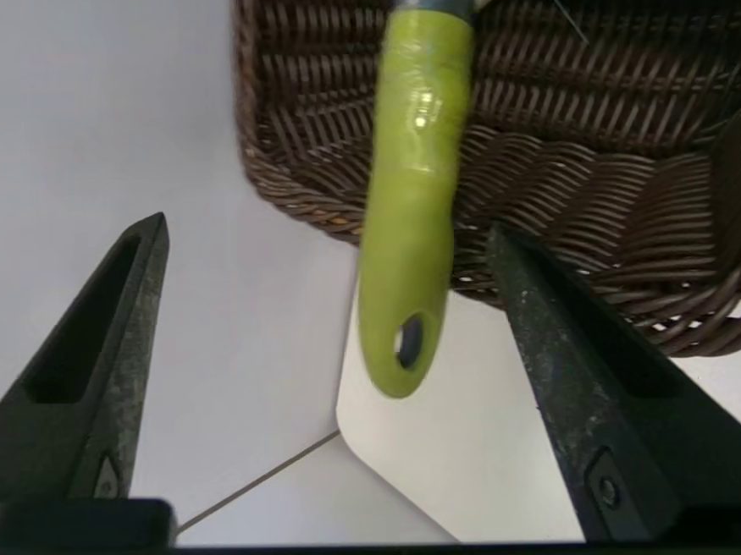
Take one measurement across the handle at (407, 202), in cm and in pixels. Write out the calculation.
Physical size ≈ 2.7 cm
Opposite edges: (369, 199), (450, 207)
Size in the image = √((450 − 369)² + (207 − 199)²) = 81 px
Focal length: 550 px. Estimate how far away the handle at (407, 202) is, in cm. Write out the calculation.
Depth = focal length × physical size ÷ size in the image = 550 × 2.7 ÷ 81 = 18.3 cm
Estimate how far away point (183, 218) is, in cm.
26.1
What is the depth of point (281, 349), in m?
0.350
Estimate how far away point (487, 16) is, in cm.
24.2
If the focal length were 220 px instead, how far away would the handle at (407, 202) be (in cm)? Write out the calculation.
Depth = focal length × physical size ÷ size in the image = 220 × 2.7 ÷ 81 = 7.3 cm
